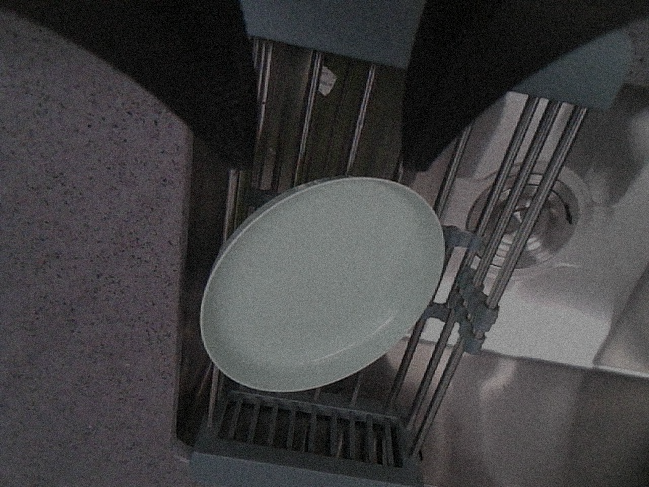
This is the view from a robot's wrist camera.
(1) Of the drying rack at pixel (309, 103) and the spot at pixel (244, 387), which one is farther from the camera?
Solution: The spot at pixel (244, 387)
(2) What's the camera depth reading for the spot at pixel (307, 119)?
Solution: 310 millimeters
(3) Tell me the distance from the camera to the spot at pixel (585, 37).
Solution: 64 millimeters
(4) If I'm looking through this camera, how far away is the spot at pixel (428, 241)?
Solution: 349 millimeters
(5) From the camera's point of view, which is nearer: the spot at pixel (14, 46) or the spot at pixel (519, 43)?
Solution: The spot at pixel (519, 43)
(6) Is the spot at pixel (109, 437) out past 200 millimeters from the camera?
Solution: Yes
